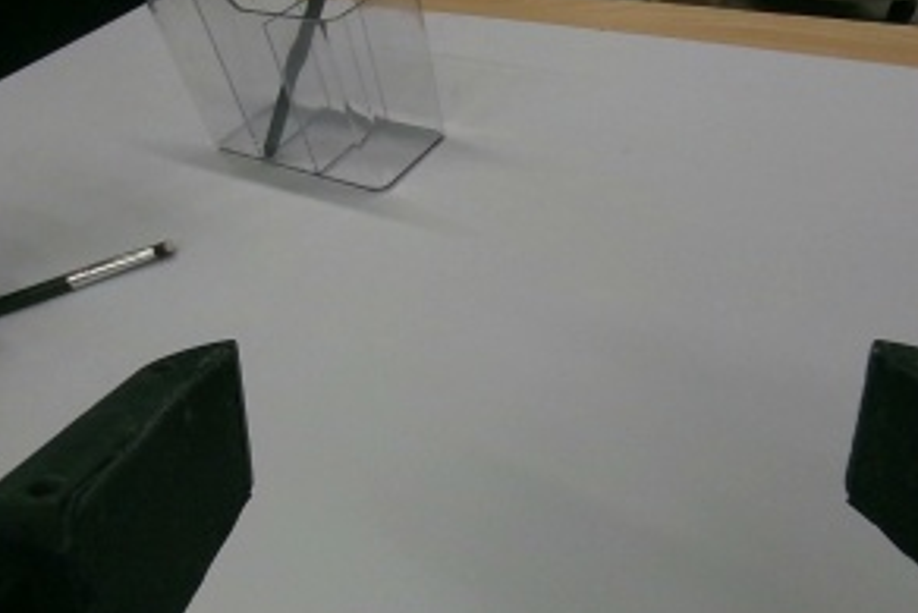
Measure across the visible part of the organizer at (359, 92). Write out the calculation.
Real size ≈ 13.3 cm
Opposite edges: (180, 70), (435, 70)
Size in pixels = 435 - 180 = 255 px
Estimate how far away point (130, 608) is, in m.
0.065
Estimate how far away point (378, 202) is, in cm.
33.0
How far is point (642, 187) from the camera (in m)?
0.310
